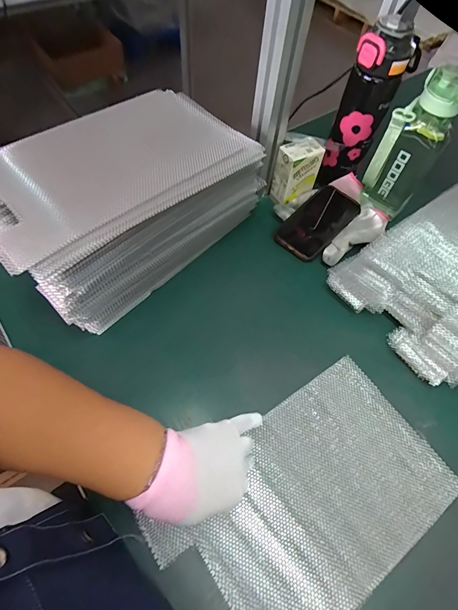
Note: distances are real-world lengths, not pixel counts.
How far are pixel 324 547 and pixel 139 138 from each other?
0.669m

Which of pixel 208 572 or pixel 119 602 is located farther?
pixel 208 572

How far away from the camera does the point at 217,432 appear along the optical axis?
330 mm

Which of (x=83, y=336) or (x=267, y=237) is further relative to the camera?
(x=267, y=237)

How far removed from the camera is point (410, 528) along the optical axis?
370mm

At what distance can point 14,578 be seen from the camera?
0.191m

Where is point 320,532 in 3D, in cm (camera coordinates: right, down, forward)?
(10.0, 24.9, 36.8)

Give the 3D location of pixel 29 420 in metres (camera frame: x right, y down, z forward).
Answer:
(-0.170, 0.099, 0.287)

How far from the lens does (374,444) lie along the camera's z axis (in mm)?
417

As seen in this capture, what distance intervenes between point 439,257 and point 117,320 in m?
0.470

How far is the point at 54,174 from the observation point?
0.535m

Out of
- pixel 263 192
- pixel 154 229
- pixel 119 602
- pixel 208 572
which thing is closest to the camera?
pixel 119 602

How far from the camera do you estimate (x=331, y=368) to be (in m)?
0.462

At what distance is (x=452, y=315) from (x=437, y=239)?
127 mm

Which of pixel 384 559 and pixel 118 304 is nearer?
pixel 384 559

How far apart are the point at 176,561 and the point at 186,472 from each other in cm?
14.0

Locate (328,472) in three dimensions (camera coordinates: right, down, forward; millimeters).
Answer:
(117, 198, 397)

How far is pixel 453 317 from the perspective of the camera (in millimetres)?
428

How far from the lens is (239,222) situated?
589 millimetres

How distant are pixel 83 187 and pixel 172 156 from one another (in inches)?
7.21

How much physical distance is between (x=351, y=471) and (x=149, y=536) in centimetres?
23.7

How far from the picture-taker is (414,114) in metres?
0.492

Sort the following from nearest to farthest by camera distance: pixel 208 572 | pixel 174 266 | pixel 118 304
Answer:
pixel 208 572 → pixel 118 304 → pixel 174 266
